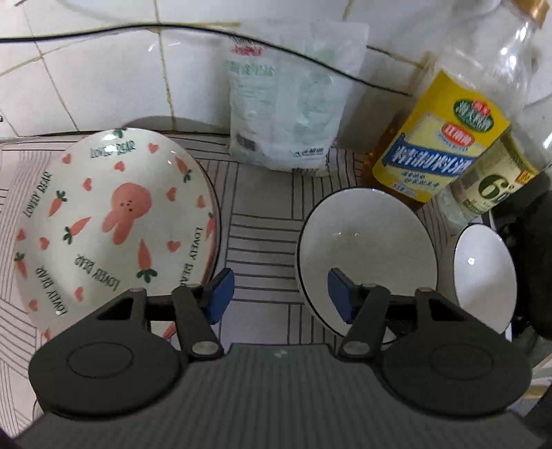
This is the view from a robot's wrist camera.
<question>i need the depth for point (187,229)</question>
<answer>~7.5 inches</answer>
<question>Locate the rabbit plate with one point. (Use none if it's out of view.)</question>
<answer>(114,221)</answer>
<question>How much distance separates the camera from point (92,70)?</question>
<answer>~7.1 inches</answer>
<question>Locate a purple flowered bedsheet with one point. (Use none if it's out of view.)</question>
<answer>none</answer>
